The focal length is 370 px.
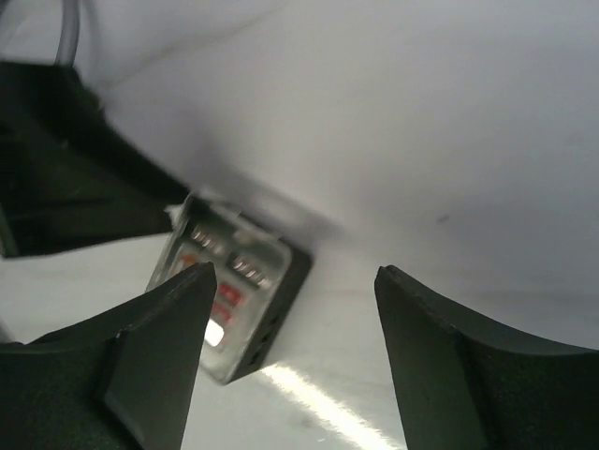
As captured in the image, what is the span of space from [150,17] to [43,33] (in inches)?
6.77

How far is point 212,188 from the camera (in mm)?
292

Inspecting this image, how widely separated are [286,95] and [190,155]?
9.4cm

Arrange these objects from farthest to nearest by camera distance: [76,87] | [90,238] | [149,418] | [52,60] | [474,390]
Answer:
[52,60]
[76,87]
[90,238]
[149,418]
[474,390]

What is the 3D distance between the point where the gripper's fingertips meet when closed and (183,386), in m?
0.057

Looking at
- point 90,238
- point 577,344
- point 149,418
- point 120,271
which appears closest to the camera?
point 149,418

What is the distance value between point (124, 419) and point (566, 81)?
250 millimetres

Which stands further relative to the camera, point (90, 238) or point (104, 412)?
point (90, 238)

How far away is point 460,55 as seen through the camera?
0.222 metres

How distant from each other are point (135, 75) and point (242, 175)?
162mm

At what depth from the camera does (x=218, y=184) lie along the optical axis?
290mm

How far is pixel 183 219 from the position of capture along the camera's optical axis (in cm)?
25.2

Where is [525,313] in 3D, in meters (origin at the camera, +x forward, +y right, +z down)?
(0.201, 0.122, 0.045)

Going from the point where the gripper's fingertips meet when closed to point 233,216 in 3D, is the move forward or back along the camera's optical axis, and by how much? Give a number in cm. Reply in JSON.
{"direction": "forward", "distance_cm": 9.1}

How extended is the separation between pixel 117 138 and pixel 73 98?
0.113ft

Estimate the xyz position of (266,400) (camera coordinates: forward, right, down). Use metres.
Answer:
(0.253, -0.023, 0.116)

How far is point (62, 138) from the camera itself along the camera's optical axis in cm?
19.7

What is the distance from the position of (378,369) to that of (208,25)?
0.297 meters

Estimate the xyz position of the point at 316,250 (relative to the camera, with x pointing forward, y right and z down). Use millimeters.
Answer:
(251, 11, 14)

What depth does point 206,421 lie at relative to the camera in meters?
0.270

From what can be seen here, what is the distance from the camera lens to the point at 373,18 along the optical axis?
24.7 centimetres

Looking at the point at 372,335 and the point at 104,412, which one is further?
the point at 372,335

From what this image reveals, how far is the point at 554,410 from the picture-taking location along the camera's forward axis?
0.143ft

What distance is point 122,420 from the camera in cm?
7.6

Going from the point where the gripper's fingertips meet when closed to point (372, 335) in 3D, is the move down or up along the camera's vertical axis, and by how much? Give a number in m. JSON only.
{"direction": "down", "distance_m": 0.047}

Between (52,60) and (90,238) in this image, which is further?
(52,60)

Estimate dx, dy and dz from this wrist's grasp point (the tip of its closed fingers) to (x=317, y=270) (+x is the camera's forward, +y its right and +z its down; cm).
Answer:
(10.0, 1.7, 0.9)
